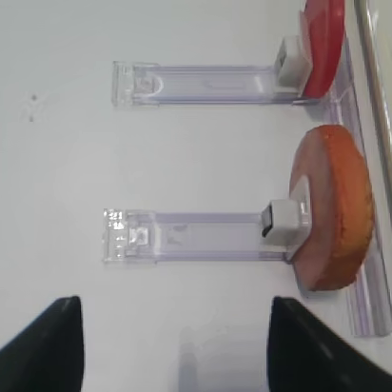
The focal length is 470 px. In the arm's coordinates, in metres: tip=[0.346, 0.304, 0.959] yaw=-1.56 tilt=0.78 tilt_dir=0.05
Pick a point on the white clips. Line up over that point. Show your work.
White clips: pixel (285, 218)
Going straight down, the gripper lands at: (182, 371)
Error right in the picture ≈ 0.062 m
Error up in the picture ≈ 0.081 m
Picture right, in the arm's axes = (cos(yaw), sin(yaw)) = (cos(-1.56), sin(-1.56)) = (0.011, -1.000)
Picture up, in the arm's axes = (-sin(yaw), cos(yaw)) = (1.000, 0.011)
Move = error right * picture right + error up * picture up = 0.062 * (0.011, -1.000) + 0.081 * (1.000, 0.011) = (0.082, -0.061) m
Target = tip + move = (0.346, 0.304) + (0.082, -0.061) = (0.428, 0.243) m
Length of the move = sqrt(0.082^2 + (-0.061)^2) = 0.102 m
Already lined up (within 0.02 m)? 0.102 >= 0.02, so no
